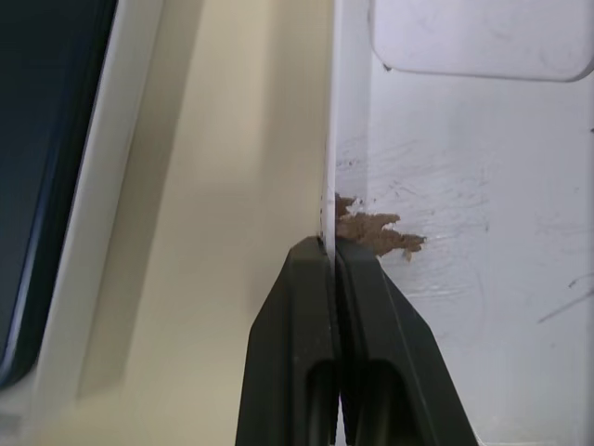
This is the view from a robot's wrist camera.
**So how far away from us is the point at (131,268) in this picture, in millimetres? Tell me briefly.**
The range from the camera to the point at (131,268) is 117 millimetres.

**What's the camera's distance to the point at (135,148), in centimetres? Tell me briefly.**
The camera is separated from the point at (135,148) by 11.8 centimetres.

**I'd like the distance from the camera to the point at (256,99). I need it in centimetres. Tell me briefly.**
The camera sees the point at (256,99) at a depth of 12.9 centimetres.

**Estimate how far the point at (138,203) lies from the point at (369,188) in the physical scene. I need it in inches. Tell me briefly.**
Measured point to point, the point at (369,188) and the point at (138,203) are 2.9 inches apart.

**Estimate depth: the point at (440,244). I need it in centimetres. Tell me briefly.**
Relative to the camera, the point at (440,244) sits at a depth of 11.2 centimetres.

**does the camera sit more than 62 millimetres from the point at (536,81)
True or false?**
true

